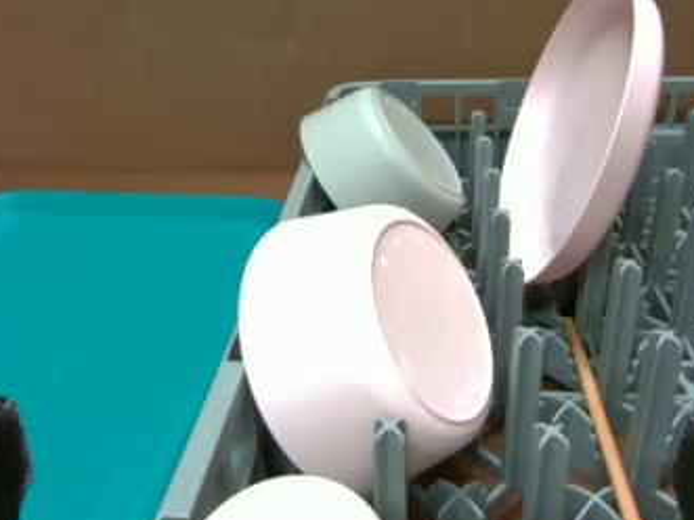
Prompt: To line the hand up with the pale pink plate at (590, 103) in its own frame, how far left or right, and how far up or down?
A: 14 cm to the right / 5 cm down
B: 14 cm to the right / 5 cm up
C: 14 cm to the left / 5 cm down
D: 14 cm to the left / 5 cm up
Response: A

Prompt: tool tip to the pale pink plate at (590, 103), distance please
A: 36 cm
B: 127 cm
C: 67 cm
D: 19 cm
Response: A

